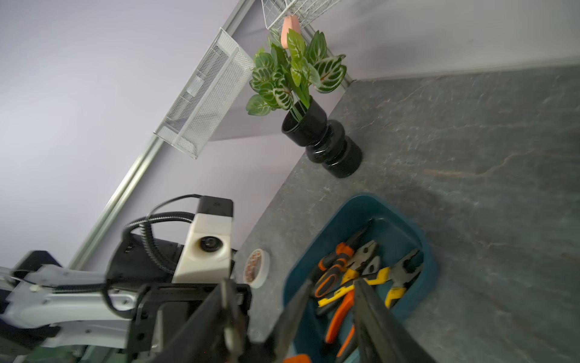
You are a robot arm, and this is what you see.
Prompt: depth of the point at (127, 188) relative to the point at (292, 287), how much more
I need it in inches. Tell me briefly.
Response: Just about 7.9 inches.

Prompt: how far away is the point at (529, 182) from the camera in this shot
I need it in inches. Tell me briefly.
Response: 9.6 inches, roughly.

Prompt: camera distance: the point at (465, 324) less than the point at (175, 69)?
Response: yes

